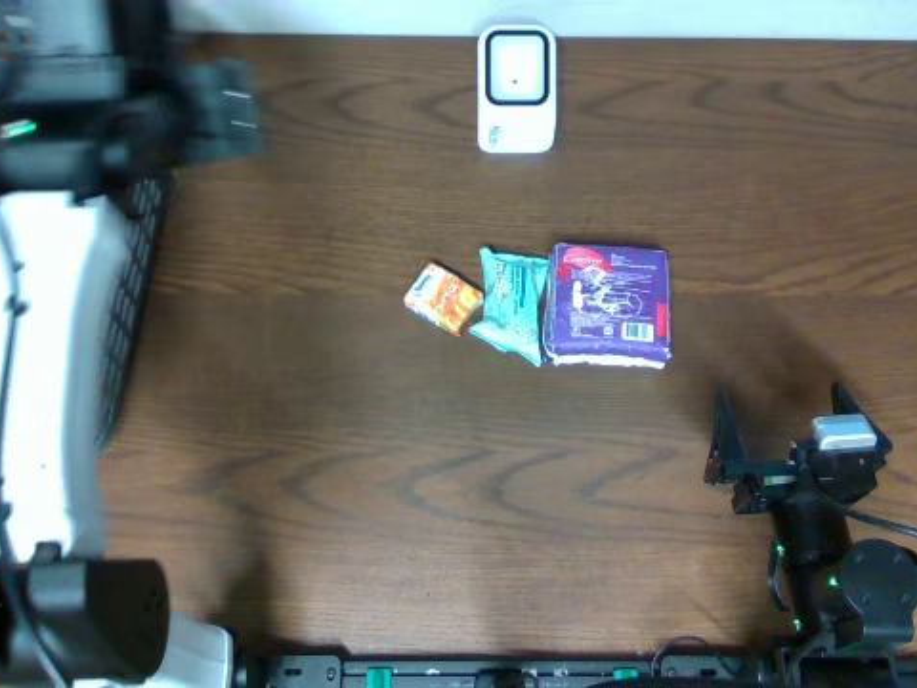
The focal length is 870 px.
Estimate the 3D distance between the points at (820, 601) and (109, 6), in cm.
61.6
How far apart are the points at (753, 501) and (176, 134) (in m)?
0.524
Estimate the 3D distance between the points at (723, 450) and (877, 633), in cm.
17.9
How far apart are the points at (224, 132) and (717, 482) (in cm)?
47.9
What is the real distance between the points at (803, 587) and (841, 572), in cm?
8.3
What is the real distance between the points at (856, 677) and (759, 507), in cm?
14.8
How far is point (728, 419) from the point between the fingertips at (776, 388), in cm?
6.4
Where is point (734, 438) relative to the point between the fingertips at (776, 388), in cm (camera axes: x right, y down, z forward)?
-5.1, 3.8, -4.6
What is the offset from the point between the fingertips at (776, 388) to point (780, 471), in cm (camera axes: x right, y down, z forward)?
-2.1, 6.2, -6.6
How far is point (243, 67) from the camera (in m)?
0.634
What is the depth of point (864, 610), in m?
0.586
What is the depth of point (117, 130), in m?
0.466
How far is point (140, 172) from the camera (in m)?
0.497
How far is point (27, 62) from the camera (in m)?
0.494
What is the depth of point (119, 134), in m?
0.467
